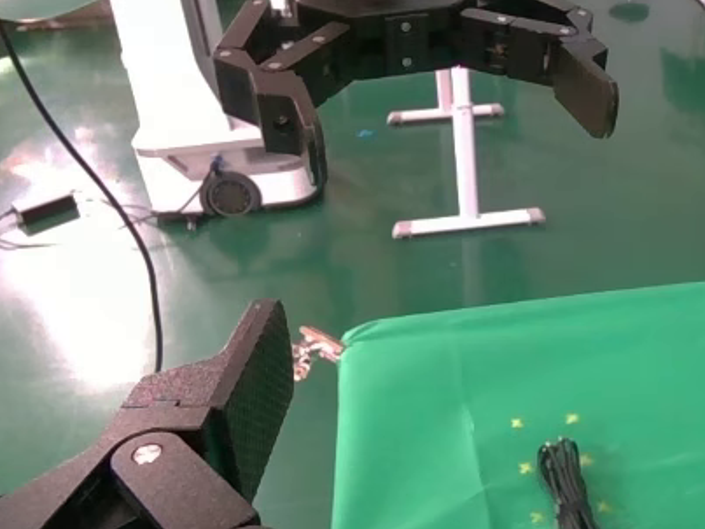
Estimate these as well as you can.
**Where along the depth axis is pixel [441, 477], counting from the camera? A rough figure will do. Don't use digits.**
seven hundred fifty-nine millimetres

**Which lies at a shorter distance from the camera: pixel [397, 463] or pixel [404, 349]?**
pixel [397, 463]

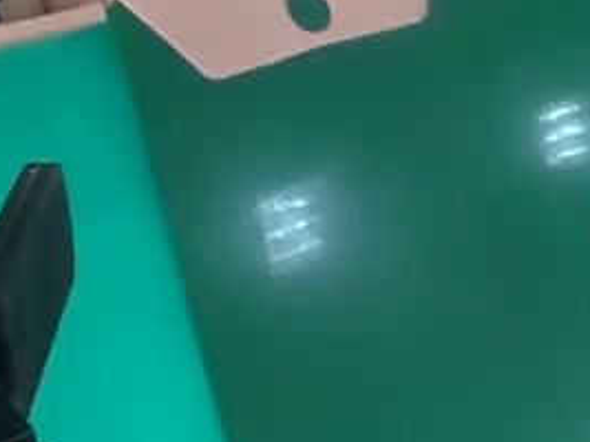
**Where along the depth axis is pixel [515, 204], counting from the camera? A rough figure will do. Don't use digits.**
six hundred twenty-one millimetres

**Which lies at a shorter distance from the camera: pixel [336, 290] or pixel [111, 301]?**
pixel [111, 301]

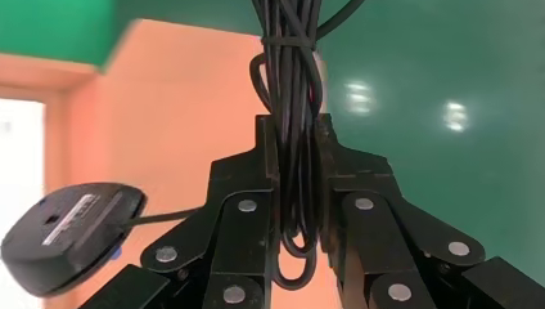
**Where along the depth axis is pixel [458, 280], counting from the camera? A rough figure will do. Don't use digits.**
ninety-nine millimetres

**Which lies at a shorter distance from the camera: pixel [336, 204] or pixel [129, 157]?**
pixel [336, 204]

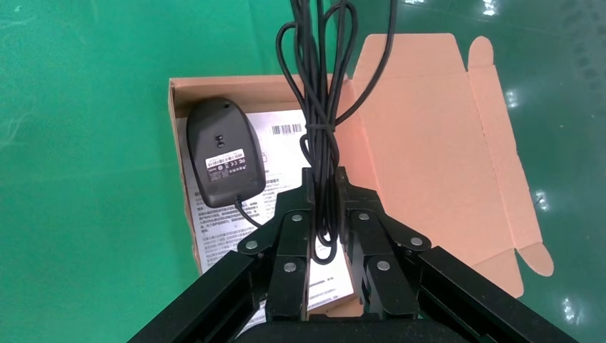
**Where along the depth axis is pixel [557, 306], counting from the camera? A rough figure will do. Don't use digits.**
four hundred forty-four millimetres

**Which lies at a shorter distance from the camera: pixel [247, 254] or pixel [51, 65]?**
pixel [247, 254]

